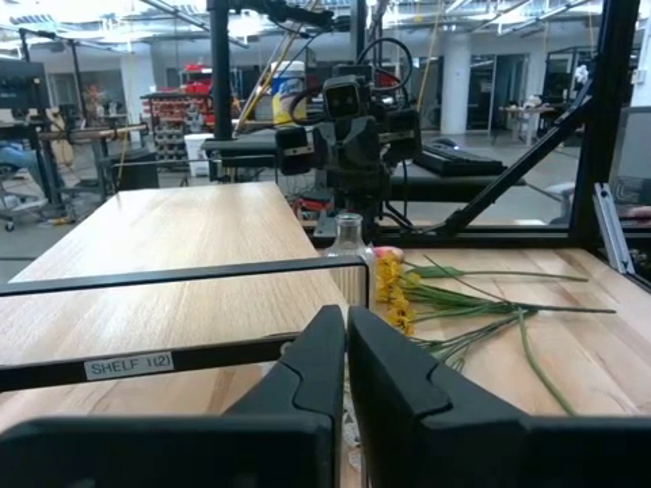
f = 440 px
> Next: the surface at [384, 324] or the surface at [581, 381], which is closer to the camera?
The surface at [384, 324].
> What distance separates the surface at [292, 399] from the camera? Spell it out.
Six centimetres.
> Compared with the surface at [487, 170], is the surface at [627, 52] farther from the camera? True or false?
False.
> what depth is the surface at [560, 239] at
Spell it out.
Seventy-six centimetres.
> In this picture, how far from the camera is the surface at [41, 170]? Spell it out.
Three hundred sixty centimetres.
